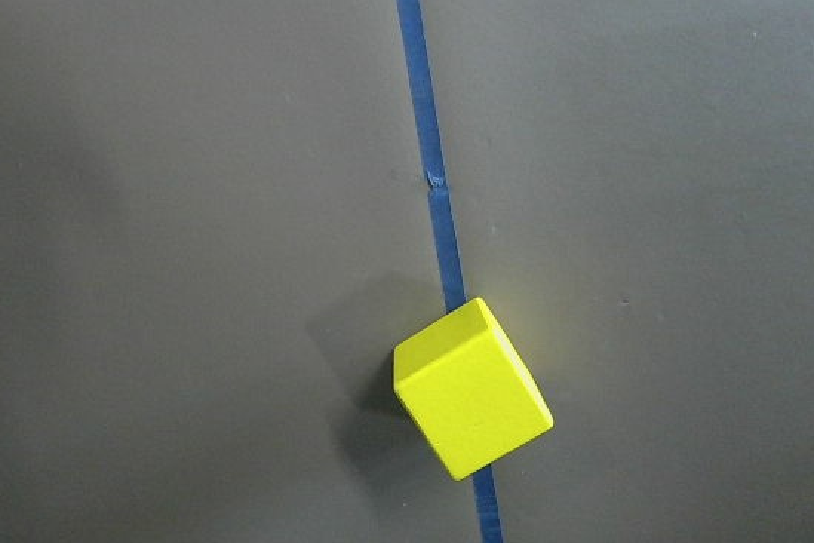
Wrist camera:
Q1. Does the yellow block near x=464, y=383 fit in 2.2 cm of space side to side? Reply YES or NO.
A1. NO.

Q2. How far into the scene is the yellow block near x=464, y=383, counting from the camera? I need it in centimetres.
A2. 28.0

